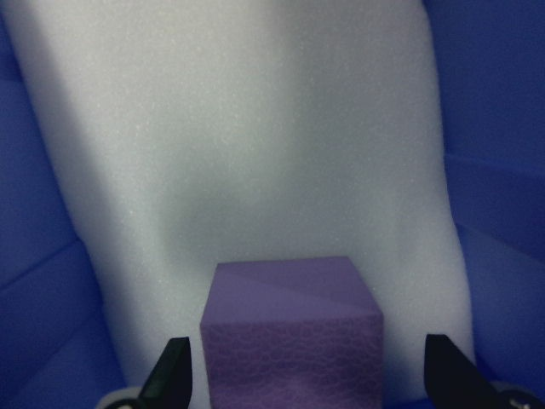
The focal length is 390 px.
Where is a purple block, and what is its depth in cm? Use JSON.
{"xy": [289, 331], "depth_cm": 13.4}
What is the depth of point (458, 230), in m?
0.18
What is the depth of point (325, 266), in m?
0.17
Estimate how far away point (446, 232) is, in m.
0.18
